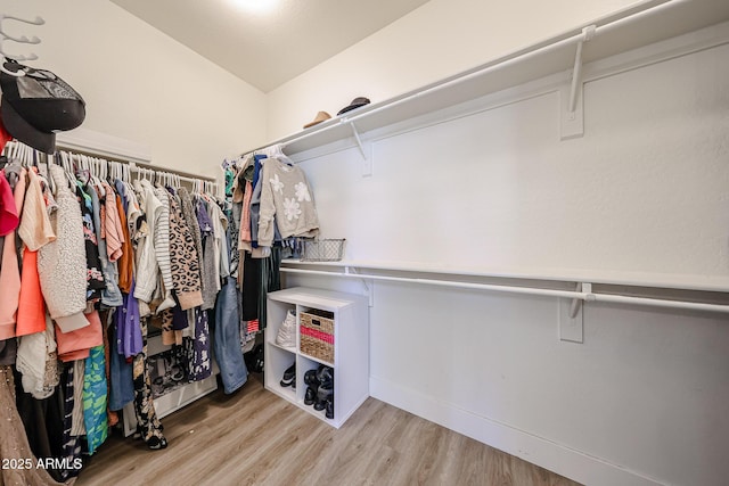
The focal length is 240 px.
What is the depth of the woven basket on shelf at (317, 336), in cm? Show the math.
Edge pixels: (320, 309), (320, 360)
Actual size parallel to the image plane ≈ 33.0 cm
Size in the image = 360 - 309 = 51 px
Depth = focal length × actual size / size in the image = 240 × 33.0 / 51 = 155.3 cm
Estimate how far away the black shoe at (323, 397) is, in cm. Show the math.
Edge pixels: (320, 386), (320, 411)
Actual size parallel to the image plane ≈ 15.8 cm
Size in the image = 411 - 386 = 25 px
Depth = focal length × actual size / size in the image = 240 × 15.8 / 25 = 151.7 cm
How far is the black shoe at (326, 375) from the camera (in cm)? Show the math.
Edge pixels: (326, 365), (326, 388)
Actual size parallel to the image plane ≈ 15.3 cm
Size in the image = 388 - 365 = 23 px
Depth = focal length × actual size / size in the image = 240 × 15.3 / 23 = 159.7 cm
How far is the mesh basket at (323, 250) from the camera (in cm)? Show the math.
Edge pixels: (301, 249), (345, 249)
Actual size parallel to the image plane ≈ 33.7 cm
Size in the image = 345 - 301 = 44 px
Depth = focal length × actual size / size in the image = 240 × 33.7 / 44 = 183.8 cm
